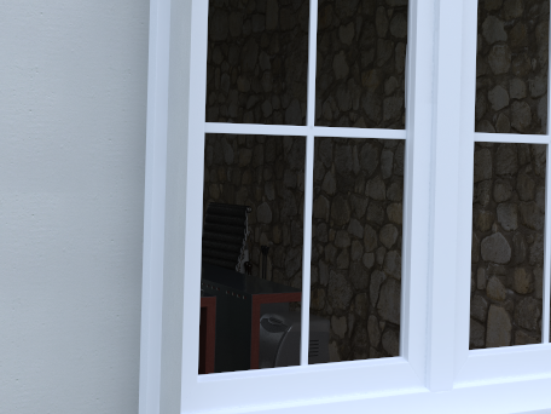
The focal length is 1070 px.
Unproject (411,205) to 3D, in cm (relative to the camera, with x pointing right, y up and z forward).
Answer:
(34, 0, 264)

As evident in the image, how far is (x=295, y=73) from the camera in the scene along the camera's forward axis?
262 inches

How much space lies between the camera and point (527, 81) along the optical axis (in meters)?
4.60

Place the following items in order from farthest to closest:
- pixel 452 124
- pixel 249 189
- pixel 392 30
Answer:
pixel 249 189 > pixel 392 30 > pixel 452 124

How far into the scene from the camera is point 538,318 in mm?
4560

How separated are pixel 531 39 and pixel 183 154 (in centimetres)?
273

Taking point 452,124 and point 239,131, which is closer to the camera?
point 239,131

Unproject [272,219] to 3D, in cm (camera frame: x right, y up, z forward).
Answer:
(-2, -8, 698)

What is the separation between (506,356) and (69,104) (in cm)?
129

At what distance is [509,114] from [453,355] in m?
2.25

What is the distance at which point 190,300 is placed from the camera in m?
2.41

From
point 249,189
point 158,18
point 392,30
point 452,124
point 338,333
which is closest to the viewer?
point 158,18

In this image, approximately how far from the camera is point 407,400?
265cm

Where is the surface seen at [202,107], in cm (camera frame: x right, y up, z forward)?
(-16, 22, 239)

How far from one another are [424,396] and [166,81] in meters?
1.02

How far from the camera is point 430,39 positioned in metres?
2.64

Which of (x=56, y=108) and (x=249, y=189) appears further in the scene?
(x=249, y=189)

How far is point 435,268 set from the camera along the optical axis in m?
2.66

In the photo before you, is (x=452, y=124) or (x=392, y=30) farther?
(x=392, y=30)

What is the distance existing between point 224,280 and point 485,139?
2535 millimetres

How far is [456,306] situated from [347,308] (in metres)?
3.39

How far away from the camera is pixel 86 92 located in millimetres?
2400

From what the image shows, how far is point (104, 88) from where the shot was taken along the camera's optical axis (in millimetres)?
2418
